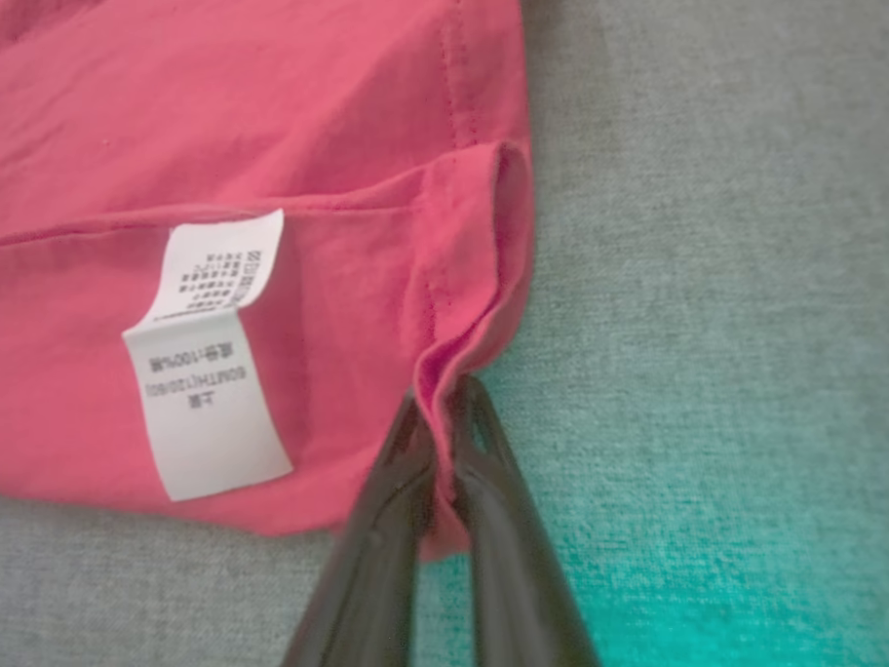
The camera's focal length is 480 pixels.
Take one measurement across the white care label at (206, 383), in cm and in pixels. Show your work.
True span ≈ 6.0 cm
Edges: (201, 224), (210, 493)
Span in the image = sqrt((210 - 201)^2 + (493 - 224)^2) = 269 px
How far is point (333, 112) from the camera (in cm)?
11.0
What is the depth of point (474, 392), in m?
0.089
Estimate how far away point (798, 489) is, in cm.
8.2
